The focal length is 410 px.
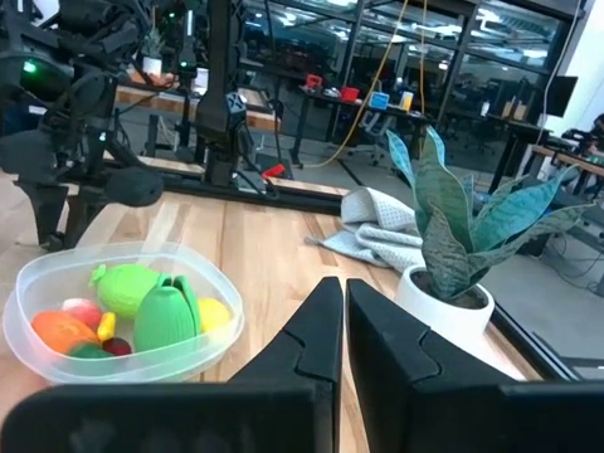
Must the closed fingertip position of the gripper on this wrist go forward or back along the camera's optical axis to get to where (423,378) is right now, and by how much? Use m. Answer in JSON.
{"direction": "back", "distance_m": 0.050}

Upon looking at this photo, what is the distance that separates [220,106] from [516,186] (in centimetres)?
45.3

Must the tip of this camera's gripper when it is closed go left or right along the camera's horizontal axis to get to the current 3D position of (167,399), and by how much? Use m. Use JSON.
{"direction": "left", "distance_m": 0.025}

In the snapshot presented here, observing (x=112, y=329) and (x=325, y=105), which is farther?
(x=325, y=105)

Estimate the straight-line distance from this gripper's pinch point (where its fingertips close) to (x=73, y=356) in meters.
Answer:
0.259

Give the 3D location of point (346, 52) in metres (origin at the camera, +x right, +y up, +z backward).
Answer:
(0.455, 1.763, -4.102)

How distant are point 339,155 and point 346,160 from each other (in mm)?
108

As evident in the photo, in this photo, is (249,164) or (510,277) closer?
(249,164)

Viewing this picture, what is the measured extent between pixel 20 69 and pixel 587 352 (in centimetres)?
246.6

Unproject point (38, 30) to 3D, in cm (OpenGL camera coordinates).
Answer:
(-23.0, 17.1, -36.0)

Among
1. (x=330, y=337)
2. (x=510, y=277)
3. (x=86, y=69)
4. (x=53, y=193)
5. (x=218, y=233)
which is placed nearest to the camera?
(x=330, y=337)

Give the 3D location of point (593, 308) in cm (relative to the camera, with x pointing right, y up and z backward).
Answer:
(183.1, -51.7, -249.2)

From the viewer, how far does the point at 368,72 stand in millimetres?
4201

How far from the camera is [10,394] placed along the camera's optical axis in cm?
29.4

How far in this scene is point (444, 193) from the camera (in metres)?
0.362

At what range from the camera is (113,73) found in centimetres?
42.9

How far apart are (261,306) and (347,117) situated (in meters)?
4.050

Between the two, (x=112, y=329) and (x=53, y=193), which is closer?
(x=112, y=329)

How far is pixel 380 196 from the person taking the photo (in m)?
0.694

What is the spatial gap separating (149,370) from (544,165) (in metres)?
3.993

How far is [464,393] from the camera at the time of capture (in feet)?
0.140

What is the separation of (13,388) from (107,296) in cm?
8.9

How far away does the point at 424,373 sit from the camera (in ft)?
0.196

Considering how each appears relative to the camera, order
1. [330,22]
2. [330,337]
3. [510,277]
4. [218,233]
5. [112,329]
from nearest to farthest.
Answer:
[330,337] < [112,329] < [218,233] < [510,277] < [330,22]

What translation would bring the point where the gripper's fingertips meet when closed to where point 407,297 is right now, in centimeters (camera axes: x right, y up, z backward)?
(9.6, -5.6, -31.6)

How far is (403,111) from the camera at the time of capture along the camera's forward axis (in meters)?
4.047

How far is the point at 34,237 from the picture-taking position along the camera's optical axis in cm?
49.2
